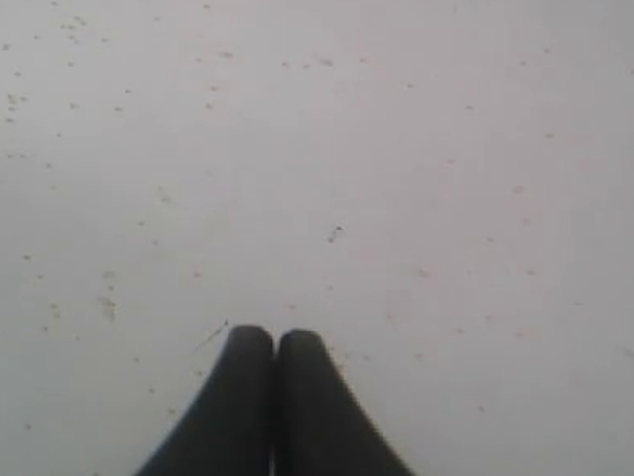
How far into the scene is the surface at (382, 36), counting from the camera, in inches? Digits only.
13.3

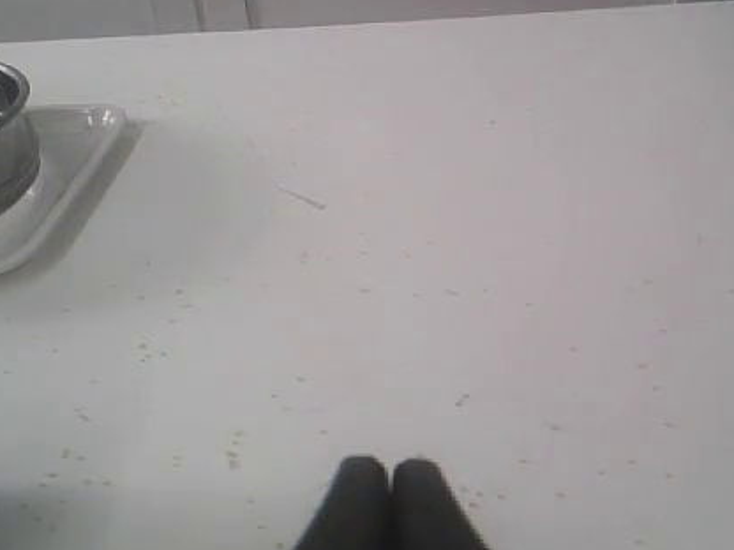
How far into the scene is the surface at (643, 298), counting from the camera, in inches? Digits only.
16.3

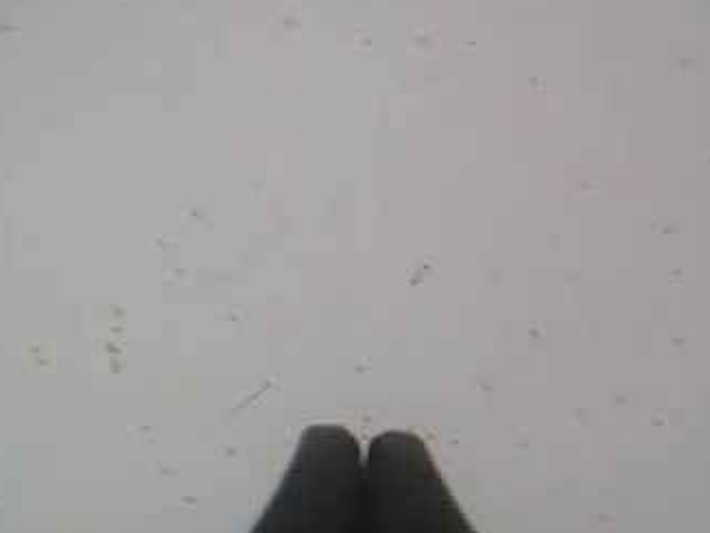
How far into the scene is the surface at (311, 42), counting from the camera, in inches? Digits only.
13.2

